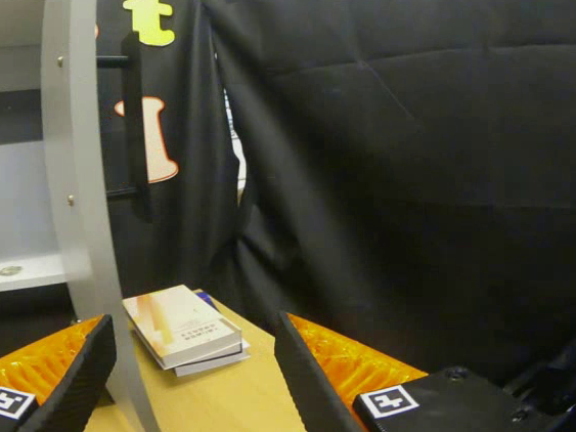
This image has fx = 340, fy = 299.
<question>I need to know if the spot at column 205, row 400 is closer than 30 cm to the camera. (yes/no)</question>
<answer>No.</answer>
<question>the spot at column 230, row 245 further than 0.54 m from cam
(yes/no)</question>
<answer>Yes.</answer>
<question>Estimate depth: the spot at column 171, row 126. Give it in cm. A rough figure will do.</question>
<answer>About 96 cm.</answer>
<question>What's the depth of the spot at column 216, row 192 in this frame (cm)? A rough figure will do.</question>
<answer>About 108 cm.</answer>
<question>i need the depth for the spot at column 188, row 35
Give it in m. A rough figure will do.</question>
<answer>About 0.99 m.</answer>
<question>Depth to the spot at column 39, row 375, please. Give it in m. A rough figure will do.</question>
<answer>About 0.07 m.</answer>
